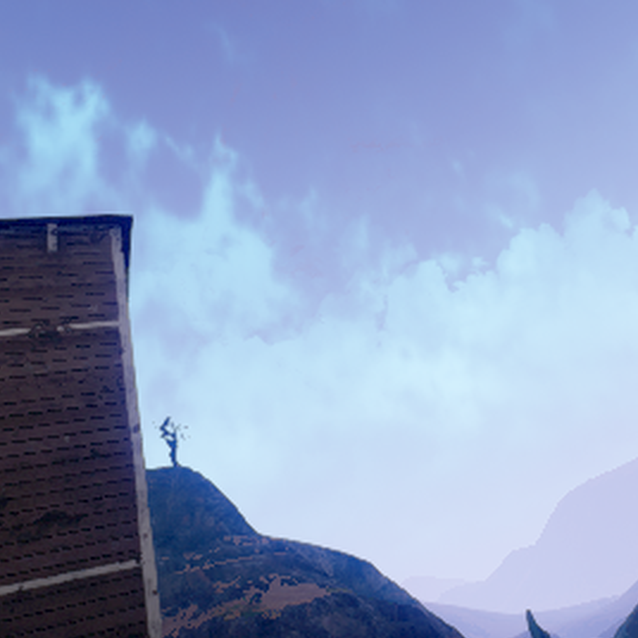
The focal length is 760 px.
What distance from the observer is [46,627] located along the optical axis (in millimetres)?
11286

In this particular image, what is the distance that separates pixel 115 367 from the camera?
13.3 metres

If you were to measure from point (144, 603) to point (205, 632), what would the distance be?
25017mm

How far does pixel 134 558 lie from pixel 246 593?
2956cm

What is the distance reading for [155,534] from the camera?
5293cm

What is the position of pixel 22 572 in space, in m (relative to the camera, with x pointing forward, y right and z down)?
(11.54, -4.08, 3.47)

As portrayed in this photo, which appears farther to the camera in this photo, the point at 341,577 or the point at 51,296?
the point at 341,577

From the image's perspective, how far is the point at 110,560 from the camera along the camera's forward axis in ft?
38.9

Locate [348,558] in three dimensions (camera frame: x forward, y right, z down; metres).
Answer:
(55.82, 2.42, 16.55)

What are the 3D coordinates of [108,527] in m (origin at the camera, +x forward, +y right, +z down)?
(12.06, -3.06, 3.02)

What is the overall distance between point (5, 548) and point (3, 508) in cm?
58

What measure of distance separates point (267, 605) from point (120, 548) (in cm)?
2649

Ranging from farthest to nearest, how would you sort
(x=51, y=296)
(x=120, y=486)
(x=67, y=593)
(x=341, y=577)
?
(x=341, y=577) > (x=51, y=296) > (x=120, y=486) > (x=67, y=593)

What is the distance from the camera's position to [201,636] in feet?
114

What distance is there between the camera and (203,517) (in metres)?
54.3

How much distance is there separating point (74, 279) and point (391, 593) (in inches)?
1846

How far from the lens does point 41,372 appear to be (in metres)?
12.9

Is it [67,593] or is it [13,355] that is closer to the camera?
[67,593]

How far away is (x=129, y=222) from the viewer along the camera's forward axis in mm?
14527

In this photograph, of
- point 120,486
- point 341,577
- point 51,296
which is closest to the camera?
point 120,486

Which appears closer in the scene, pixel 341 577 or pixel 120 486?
pixel 120 486

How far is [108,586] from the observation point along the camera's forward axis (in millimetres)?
11687

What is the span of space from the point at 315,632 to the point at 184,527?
2130cm
